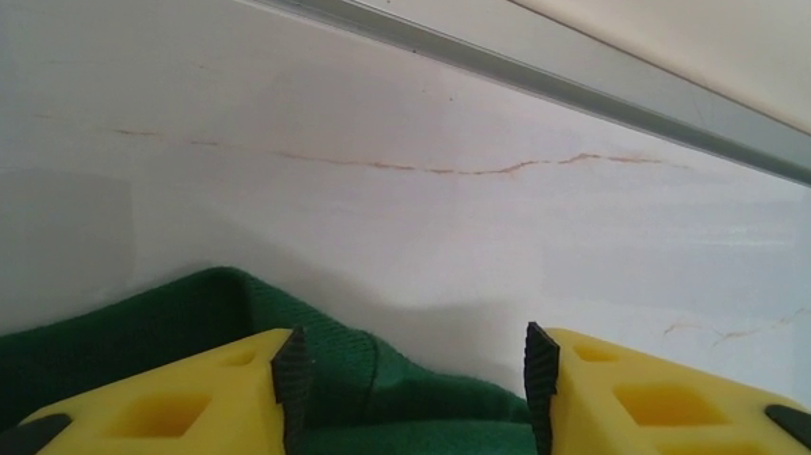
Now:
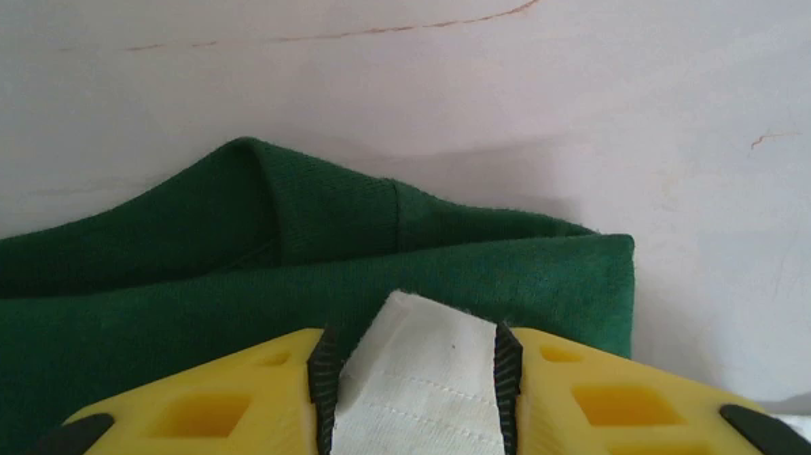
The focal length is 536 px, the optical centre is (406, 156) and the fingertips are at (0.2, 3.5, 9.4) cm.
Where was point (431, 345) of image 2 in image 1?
out of view
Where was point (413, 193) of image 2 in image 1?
[391, 355]
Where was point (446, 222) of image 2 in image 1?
[416, 390]
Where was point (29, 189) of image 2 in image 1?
out of view
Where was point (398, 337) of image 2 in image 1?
out of view
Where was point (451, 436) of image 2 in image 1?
out of view
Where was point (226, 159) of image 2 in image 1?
[206, 287]
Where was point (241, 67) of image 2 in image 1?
[239, 176]
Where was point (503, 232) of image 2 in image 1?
[463, 406]
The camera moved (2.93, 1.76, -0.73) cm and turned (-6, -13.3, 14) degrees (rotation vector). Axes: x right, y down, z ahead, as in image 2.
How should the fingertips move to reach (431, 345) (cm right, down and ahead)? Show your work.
Match in image 1: out of view, so can't triangulate
Depth by eye ≈ 10.2 cm
Right of the camera = (x − centre x) × depth / focal length = (431 − 406) × 10.2 / 536 = 0.5 cm
Down from the camera = (y − centre y) × depth / focal length = (345 − 156) × 10.2 / 536 = 3.6 cm
From the fingertips = (right, down, depth) − fingertips = (0.5, 3.6, 10.2) − (0.2, 3.5, 9.4) = (0.3, 0.1, 0.8) cm
Is that point where the fingertips would close? maybe
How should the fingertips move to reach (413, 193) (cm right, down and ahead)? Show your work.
Match in image 1: (391, 355)
Lens distortion: small
With the camera's turn undone = (391, 355) rotated by (6, 13.3, -14) degrees = (557, 281)
Disparity in x = 557 − 413 = 144 px
Pixels from centre = 557 − 406 = 151 px
Depth = (focal length × move right − pixels from centre × move ahead) / disparity = (536 × 2.93 − 151 × (-0.73)) / 144 = (1570.48 − (-110.23)) / 144 = 1680.71 / 144 = 11.7 cm
Right of the camera = (x − centre x) × depth / focal length = (413 − 406) × 11.7 / 536 = 0.2 cm
Down from the camera = (y − centre y) × depth / focal length = (193 − 156) × 11.7 / 536 = 0.8 cm
From the fingertips = (right, down, depth) − fingertips = (0.2, 0.8, 11.7) − (0.2, 3.5, 9.4) = (0.0, -2.7, 2.3) cm
Is that point where the fingertips would close? no
